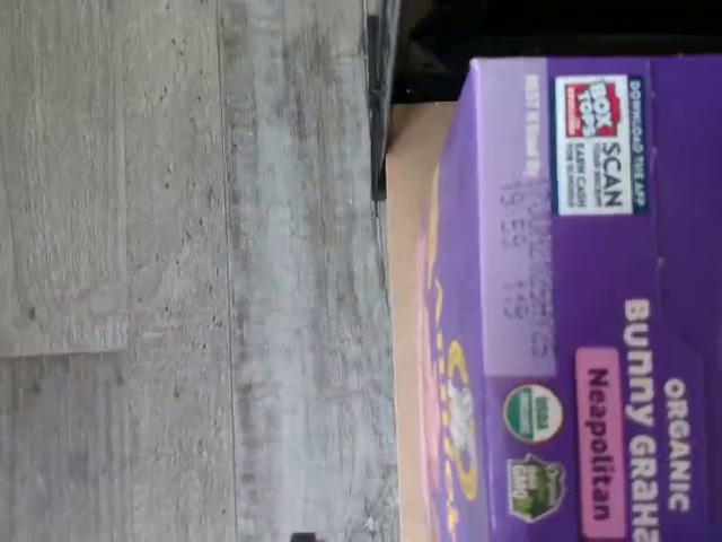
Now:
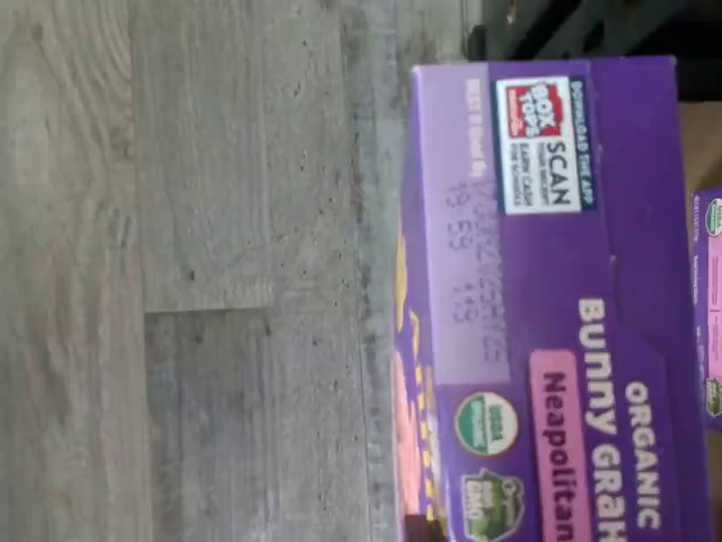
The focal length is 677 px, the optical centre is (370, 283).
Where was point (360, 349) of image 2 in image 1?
[233, 401]
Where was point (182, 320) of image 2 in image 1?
[19, 366]
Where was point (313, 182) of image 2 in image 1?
[180, 201]
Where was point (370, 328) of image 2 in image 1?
[246, 375]
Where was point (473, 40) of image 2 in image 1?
[368, 31]
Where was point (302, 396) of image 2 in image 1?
[160, 459]
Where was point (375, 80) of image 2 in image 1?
[256, 82]
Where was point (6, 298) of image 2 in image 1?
out of view
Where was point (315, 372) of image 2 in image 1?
[176, 429]
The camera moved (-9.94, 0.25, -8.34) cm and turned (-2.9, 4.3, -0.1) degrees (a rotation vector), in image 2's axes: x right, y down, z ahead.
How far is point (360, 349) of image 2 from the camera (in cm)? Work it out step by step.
Same point in image 1: (233, 401)
Lens distortion: small
Without the rotation = (233, 401) rotated by (2.9, -4.3, 0.1) degrees = (180, 367)
Parallax in x = 180 - 360 = -180 px
Pixels from centre = 180 - 370 = -190 px
Depth = (focal length * move right - pixels from centre * move ahead) / parallax = (677 * (-9.94) - (-190) * (-8.34)) / (-180) = (-6729.38 - 1584.6) / (-180) = -8313.98 / (-180) = 46.2 cm
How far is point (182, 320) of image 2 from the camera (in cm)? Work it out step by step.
Same point in image 1: (19, 366)
Lens distortion: small
Without the rotation = (19, 366) rotated by (2.9, -4.3, 0.1) degrees = (-46, 334)
Parallax in x = -46 - 182 = -228 px
Pixels from centre = -46 - 370 = -416 px
Depth = (focal length * move right - pixels from centre * move ahead) / parallax = (677 * (-9.94) - (-416) * (-8.34)) / (-228) = (-6729.38 - 3469.44) / (-228) = -10198.82 / (-228) = 44.7 cm
